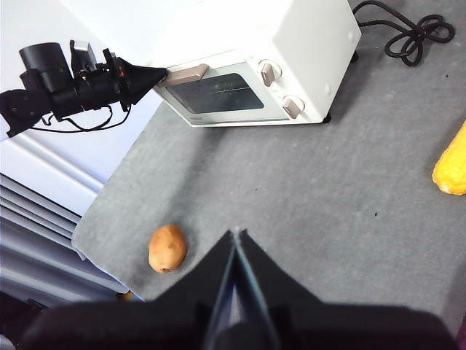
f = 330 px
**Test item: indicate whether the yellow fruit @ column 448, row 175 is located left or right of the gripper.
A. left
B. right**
B

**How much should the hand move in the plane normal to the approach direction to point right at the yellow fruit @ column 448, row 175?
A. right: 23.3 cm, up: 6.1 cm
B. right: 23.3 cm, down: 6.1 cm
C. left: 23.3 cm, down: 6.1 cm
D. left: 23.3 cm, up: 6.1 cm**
B

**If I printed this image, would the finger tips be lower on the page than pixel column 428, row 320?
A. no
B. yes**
A

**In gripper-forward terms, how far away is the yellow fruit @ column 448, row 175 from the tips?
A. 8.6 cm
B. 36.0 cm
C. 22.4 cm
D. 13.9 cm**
C

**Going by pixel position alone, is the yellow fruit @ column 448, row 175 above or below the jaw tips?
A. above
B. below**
A

